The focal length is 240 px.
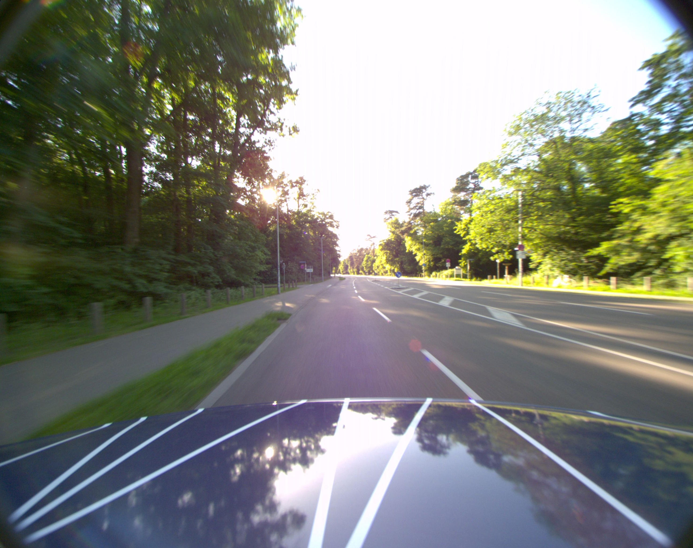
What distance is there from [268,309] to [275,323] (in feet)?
11.5

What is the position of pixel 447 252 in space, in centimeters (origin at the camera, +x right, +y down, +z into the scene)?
(1998, -488, 4882)

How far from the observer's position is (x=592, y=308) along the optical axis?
30.8ft

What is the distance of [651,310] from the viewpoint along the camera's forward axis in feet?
28.1

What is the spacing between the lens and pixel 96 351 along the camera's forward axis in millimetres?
5558

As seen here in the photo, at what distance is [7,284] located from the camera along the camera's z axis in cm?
560

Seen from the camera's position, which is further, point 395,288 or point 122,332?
point 395,288

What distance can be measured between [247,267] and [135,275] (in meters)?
9.97

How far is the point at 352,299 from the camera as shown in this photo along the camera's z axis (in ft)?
55.3

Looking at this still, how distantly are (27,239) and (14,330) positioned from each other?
2661 millimetres

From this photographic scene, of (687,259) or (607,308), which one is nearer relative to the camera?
(607,308)

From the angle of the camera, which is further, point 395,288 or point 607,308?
point 395,288

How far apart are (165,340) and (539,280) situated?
26.7 metres

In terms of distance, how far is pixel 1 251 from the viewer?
634 cm

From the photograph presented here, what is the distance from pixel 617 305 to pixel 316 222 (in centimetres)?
4443

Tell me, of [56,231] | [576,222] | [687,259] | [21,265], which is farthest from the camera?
[576,222]

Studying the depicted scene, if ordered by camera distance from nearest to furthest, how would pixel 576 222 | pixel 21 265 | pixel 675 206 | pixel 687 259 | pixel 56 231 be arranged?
pixel 21 265 → pixel 56 231 → pixel 687 259 → pixel 675 206 → pixel 576 222

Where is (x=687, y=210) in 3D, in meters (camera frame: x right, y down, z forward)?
(16.13, -3.14, 11.55)

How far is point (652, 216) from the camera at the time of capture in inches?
534

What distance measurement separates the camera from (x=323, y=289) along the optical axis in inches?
1006

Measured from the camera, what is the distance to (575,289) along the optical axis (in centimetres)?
1717

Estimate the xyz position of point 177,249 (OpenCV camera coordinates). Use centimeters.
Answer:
(-1031, -163, 1472)

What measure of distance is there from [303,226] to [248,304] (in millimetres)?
36467
